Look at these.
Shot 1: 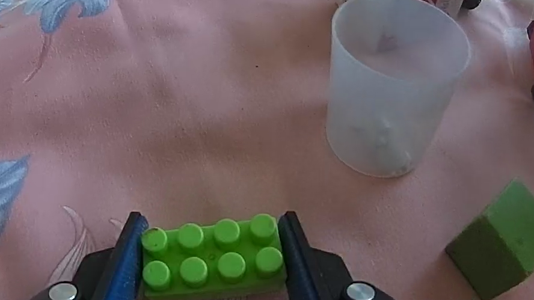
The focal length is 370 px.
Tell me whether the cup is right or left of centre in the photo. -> right
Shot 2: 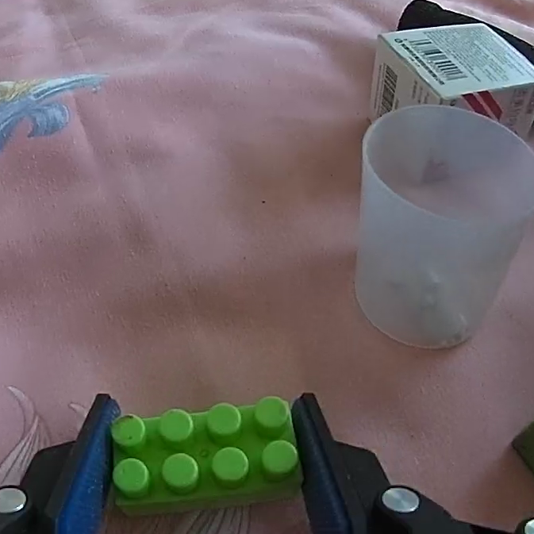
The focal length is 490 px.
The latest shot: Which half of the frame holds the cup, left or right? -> right
